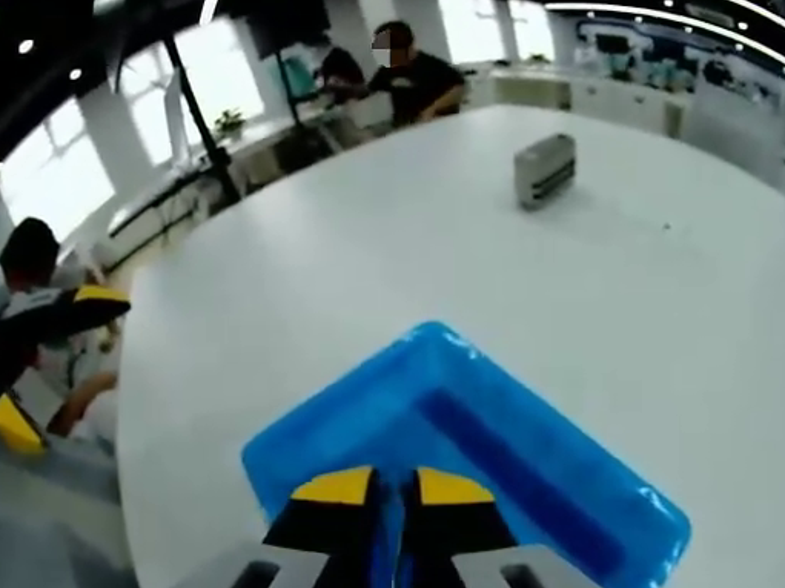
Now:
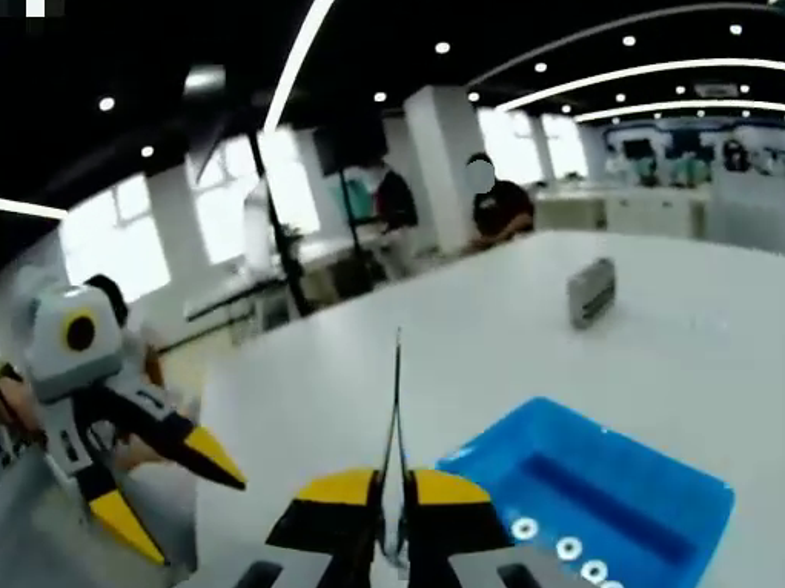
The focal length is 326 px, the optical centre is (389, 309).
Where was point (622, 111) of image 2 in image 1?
[600, 7]
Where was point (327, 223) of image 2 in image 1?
[270, 104]
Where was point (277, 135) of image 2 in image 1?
[213, 26]
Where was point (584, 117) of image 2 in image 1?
[556, 6]
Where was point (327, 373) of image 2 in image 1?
[242, 268]
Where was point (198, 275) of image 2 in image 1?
[142, 181]
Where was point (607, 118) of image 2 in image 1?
[582, 11]
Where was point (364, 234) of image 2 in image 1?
[306, 111]
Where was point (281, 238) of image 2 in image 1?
[212, 130]
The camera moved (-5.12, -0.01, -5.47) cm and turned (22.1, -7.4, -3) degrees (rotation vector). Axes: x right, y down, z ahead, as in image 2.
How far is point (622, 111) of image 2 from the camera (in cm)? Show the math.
Match in image 1: (600, 7)
Lens distortion: too large to triangulate
Depth ≈ 383.7 cm
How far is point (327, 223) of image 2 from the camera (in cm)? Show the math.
Match in image 1: (270, 104)
Lens distortion: too large to triangulate
Depth ≈ 416.8 cm
